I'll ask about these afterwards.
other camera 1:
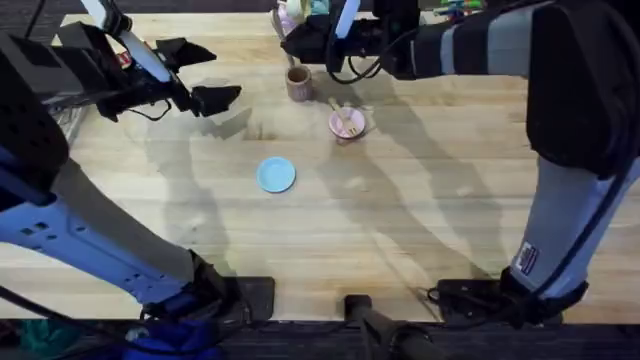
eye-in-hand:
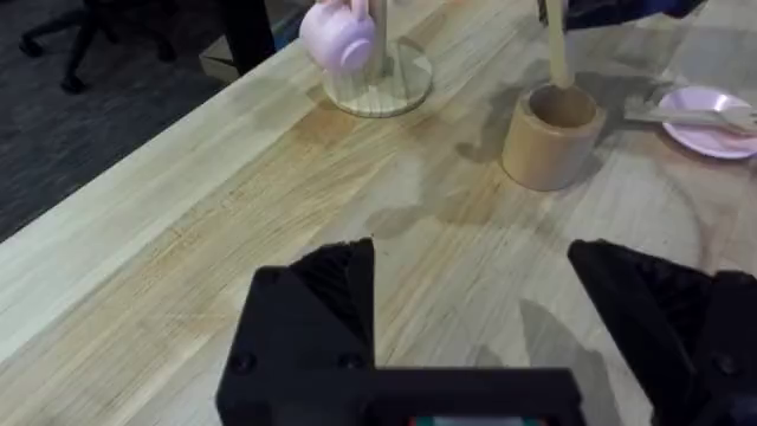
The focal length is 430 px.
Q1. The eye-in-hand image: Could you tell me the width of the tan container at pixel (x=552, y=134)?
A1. Approx. 5.7 centimetres

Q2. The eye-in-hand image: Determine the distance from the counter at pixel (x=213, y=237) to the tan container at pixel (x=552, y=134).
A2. Approx. 24.2 centimetres

